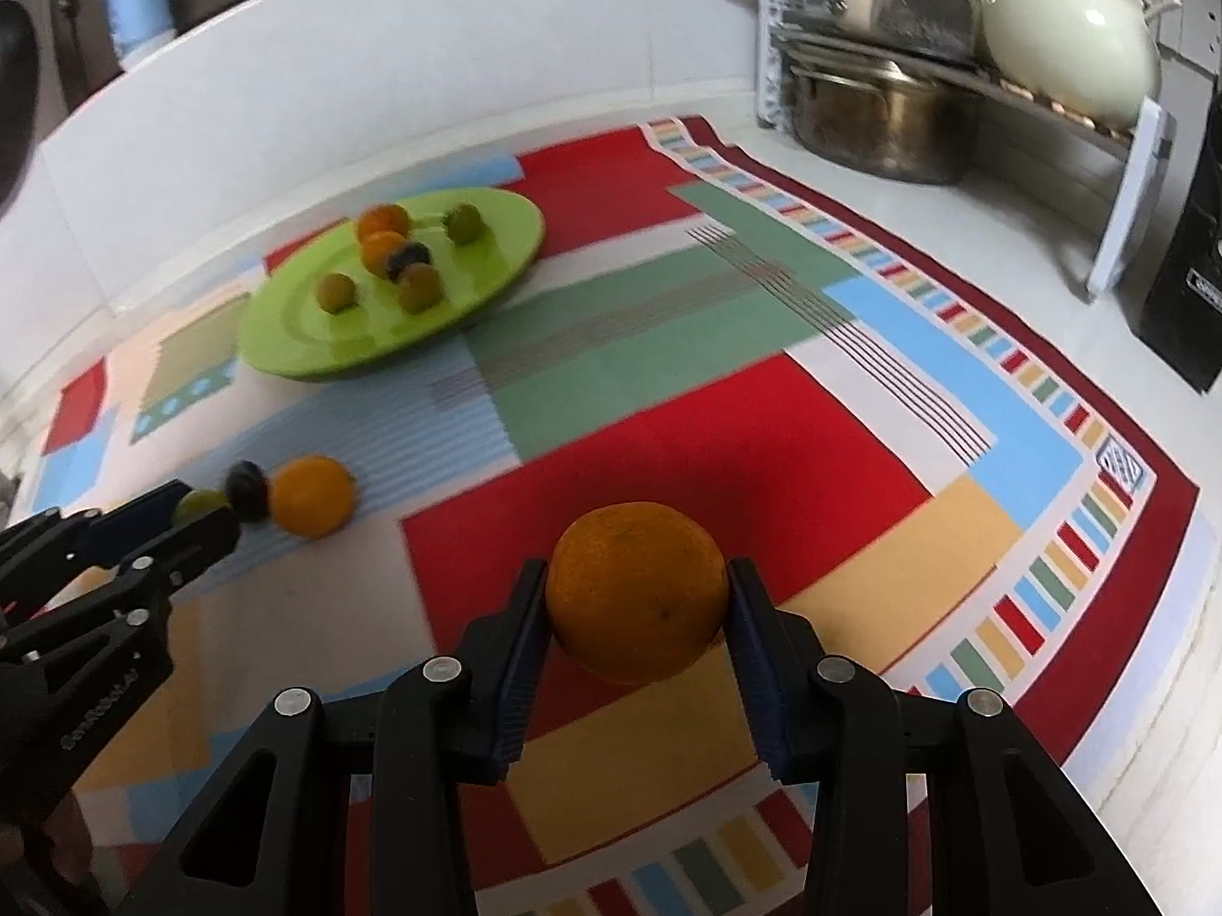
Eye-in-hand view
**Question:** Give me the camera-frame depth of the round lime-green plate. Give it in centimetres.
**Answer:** approx. 26.4 cm

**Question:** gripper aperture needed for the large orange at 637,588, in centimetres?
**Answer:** approx. 3.6 cm

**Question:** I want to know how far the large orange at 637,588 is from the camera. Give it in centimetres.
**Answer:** approx. 9.3 cm

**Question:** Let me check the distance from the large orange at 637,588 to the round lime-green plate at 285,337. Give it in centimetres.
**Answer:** approx. 29.1 cm

